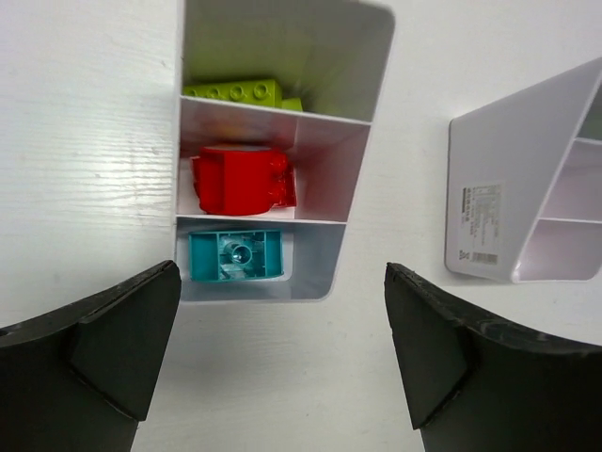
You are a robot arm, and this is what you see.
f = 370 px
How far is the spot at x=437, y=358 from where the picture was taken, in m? 0.093 meters
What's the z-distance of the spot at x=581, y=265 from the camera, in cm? 30.6 centimeters
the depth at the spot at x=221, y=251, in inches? 9.2 inches
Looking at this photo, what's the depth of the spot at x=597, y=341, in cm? 40.4 centimeters
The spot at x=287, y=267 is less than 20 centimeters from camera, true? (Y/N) N
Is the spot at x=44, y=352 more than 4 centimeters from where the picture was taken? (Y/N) Y
